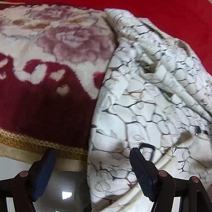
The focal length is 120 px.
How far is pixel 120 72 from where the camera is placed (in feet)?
0.577

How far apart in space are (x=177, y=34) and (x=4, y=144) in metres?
0.742

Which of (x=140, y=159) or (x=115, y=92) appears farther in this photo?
(x=115, y=92)

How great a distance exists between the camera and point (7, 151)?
0.517 ft

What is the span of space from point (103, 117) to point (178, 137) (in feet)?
0.466

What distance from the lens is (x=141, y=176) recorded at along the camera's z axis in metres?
0.082

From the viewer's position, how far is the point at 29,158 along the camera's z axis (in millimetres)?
174

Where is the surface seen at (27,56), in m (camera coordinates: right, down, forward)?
(-0.122, -0.083, 0.156)

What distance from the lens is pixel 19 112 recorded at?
0.454 feet

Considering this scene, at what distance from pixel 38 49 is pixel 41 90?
0.260 ft

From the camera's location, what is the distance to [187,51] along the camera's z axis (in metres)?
0.353

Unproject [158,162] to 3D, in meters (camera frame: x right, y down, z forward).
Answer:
(0.074, 0.075, 0.144)

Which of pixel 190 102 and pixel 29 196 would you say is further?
pixel 190 102

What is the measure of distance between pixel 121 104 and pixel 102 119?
3.6 cm

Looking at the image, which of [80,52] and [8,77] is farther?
[80,52]

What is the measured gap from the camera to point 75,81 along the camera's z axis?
0.554 feet

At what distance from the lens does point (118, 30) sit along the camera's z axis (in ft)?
0.733

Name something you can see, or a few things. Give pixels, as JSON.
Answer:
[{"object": "red cover", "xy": [152, 2]}]
